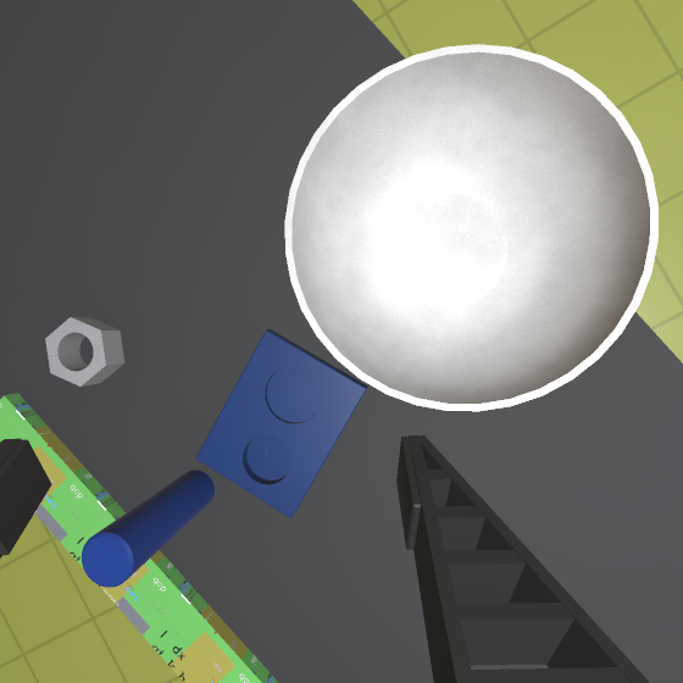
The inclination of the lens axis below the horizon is 83°.
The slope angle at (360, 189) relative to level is 48°.
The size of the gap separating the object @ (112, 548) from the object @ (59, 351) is 6.9 centimetres.
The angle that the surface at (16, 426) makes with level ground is 0°.
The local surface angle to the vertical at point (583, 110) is 12°.
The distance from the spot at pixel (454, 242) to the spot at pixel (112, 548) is 19.9 centimetres.
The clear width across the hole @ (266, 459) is 2.6 centimetres.
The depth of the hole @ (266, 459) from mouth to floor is 0.7 centimetres.
